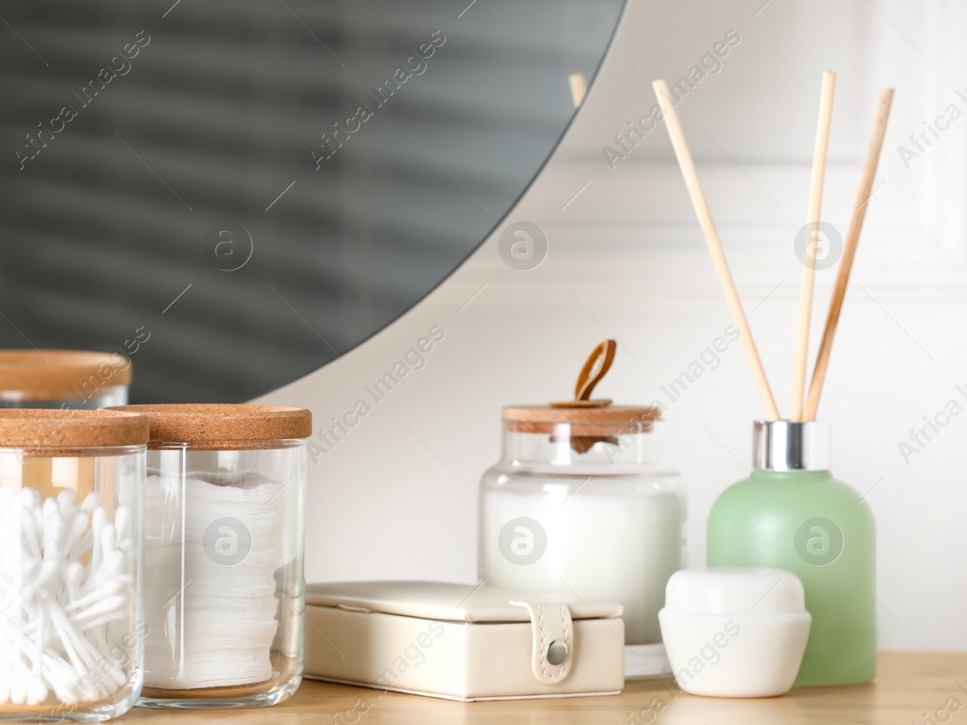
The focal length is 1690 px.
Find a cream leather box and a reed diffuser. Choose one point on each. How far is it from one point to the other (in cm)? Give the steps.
Cream leather box: at (462, 640), depth ~ 57.5 cm
Reed diffuser: at (801, 445), depth ~ 63.5 cm
Difference in the image plane ~ 14.5 cm
Depth difference = 63.5 - 57.5 = 6.0 cm
Distance = sqrt(difference in the image plane**2 + depth difference**2) = sqrt(14.5**2 + 6.0**2) = 15.7 cm
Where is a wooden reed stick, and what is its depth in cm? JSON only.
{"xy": [810, 246], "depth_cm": 64.6}
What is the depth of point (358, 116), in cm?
70.2
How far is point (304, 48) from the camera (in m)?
0.698
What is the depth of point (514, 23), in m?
0.701
